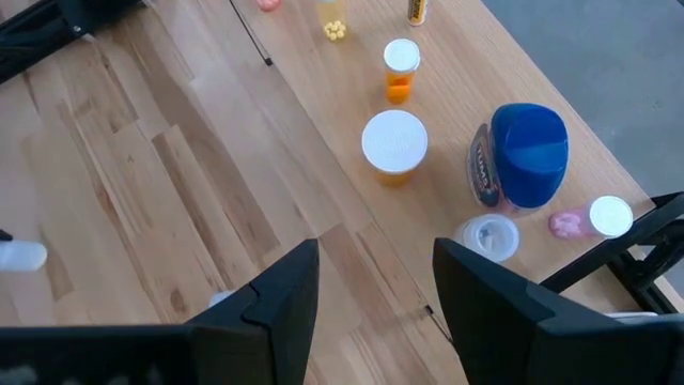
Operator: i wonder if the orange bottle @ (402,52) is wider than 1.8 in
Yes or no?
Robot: no
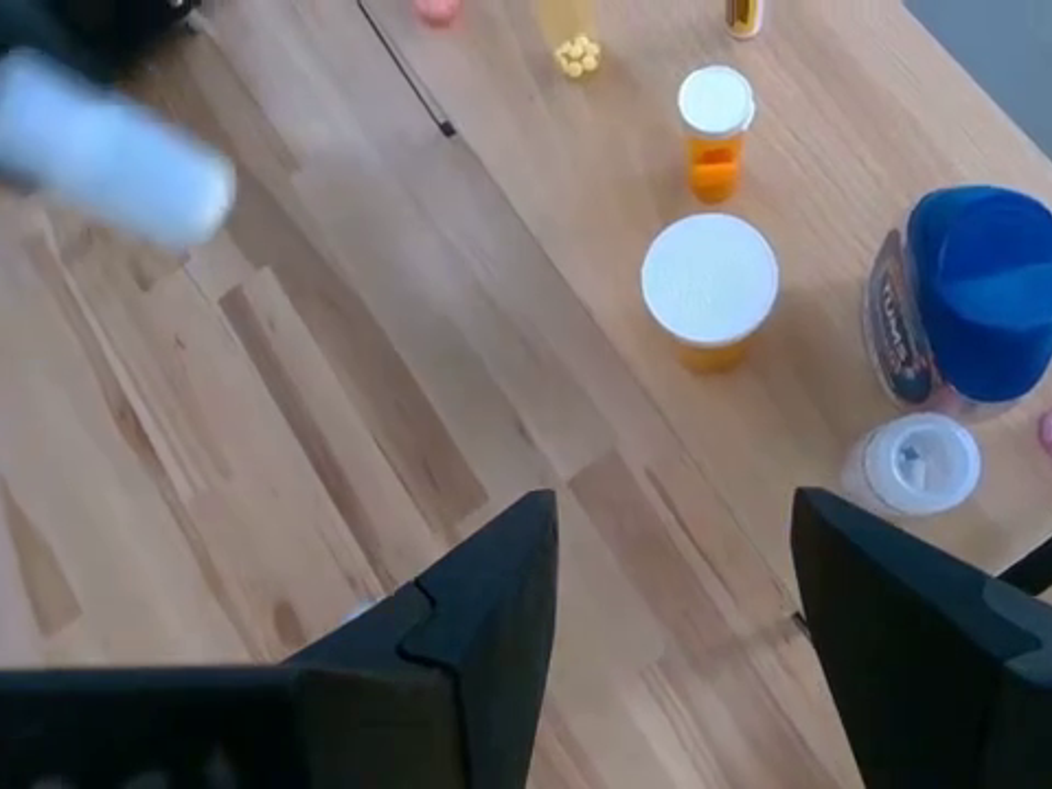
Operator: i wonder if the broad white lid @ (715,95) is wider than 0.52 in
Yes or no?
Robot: yes
